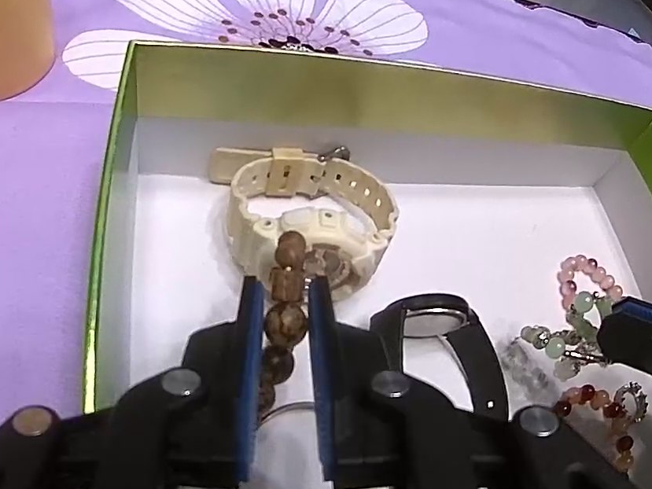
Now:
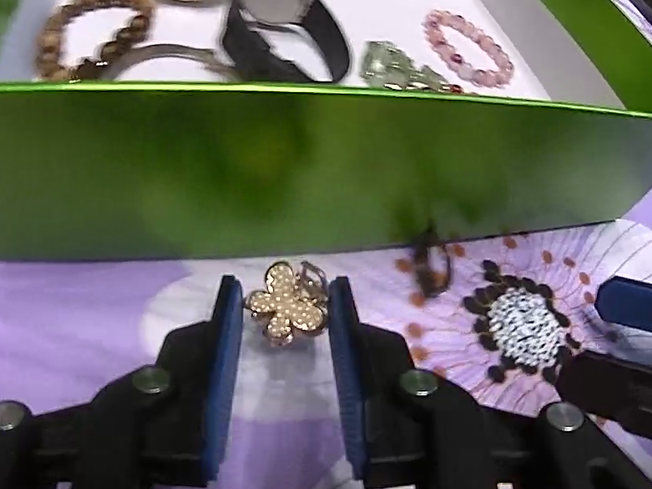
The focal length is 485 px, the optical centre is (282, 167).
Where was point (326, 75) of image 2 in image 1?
[466, 403]
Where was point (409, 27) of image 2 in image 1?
[543, 289]
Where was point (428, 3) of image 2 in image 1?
[560, 240]
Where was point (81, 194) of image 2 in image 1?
out of view
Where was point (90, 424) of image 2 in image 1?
on the gripper
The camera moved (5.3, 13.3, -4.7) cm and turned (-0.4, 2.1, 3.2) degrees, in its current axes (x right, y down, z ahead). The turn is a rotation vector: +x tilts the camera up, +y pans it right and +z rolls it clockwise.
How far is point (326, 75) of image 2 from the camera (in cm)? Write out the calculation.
Same point in image 1: (466, 403)
Lens distortion: too large to triangulate
Estimated depth ~ 22.0 cm
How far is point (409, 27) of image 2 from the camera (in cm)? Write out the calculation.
Same point in image 1: (543, 289)
Lens distortion: too large to triangulate
Estimated depth ~ 26.3 cm
